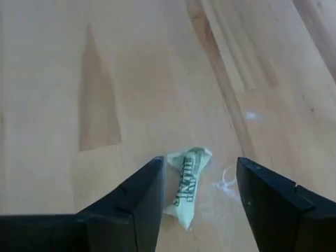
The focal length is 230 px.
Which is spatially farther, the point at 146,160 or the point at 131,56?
the point at 131,56

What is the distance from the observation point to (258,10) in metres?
0.22

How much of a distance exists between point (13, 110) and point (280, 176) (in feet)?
0.64

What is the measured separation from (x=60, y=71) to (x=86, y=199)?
0.11m

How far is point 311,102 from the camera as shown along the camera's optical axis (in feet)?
0.59

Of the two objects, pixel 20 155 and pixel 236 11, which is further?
pixel 236 11

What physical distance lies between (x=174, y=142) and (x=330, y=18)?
0.653 ft

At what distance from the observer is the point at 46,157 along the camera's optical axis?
0.557 feet

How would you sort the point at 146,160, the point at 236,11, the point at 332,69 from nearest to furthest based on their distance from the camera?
the point at 146,160 → the point at 332,69 → the point at 236,11

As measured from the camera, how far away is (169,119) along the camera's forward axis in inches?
7.01

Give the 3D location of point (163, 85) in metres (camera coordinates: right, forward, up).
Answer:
(-0.003, 0.189, 0.034)

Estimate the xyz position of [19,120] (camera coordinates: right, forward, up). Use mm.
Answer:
(-114, 180, 4)

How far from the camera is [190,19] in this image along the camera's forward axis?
0.21m

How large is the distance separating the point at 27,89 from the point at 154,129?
0.11 m

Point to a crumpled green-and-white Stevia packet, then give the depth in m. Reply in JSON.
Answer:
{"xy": [185, 185], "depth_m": 0.153}

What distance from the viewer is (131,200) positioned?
6.6cm

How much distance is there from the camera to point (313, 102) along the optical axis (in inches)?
7.10

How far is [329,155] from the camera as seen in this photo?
0.540 ft
